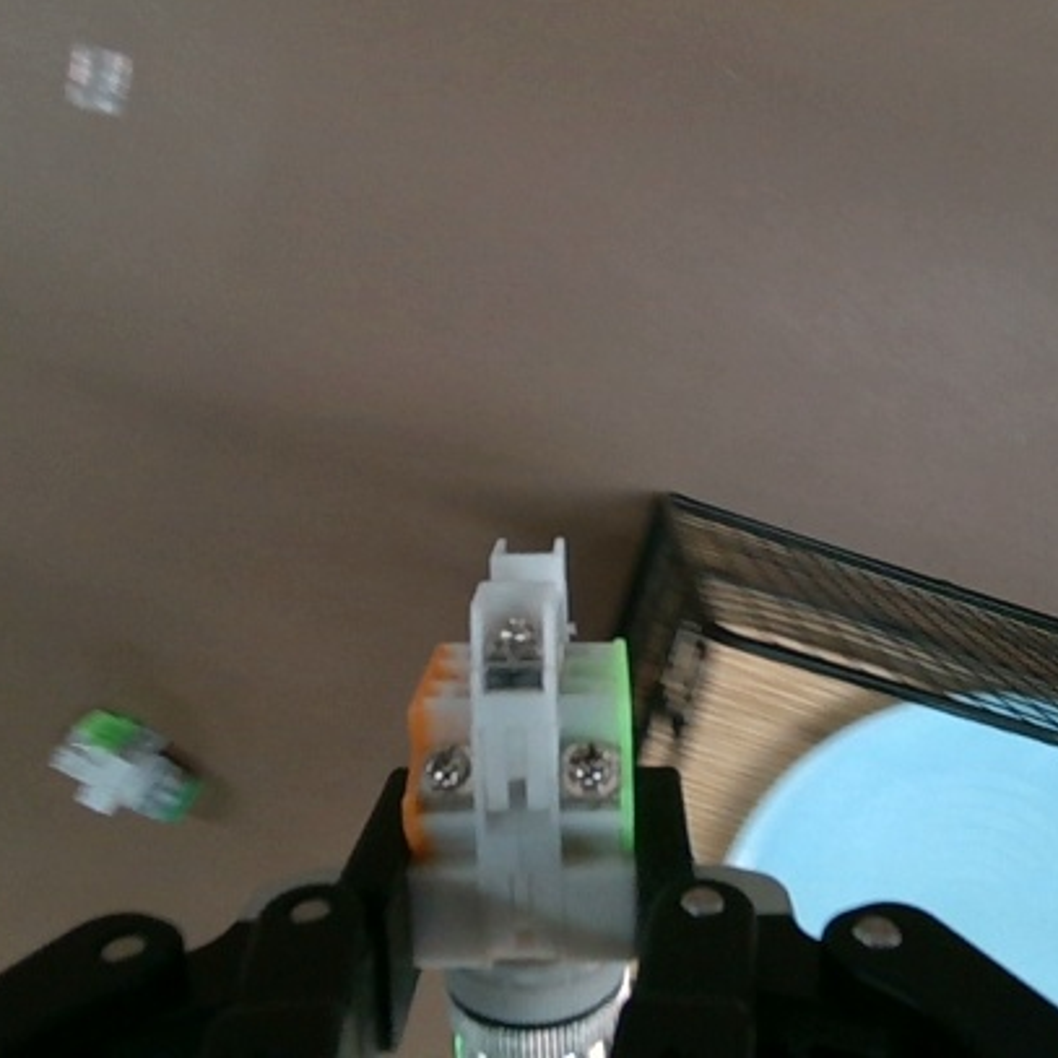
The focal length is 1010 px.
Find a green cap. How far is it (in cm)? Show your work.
Position in the image: (123, 765)
Edges: (66, 733), (185, 812)
Size in pixels = √((185 − 66)² + (812 − 733)²) = 143 px
Real size ≈ 7.0 cm
Depth = focal length × real size / size in pixels = 1010 × 7.0 / 143 = 49.4 cm
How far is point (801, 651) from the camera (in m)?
0.343
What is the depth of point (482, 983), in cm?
13.1
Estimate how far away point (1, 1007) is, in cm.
9.9
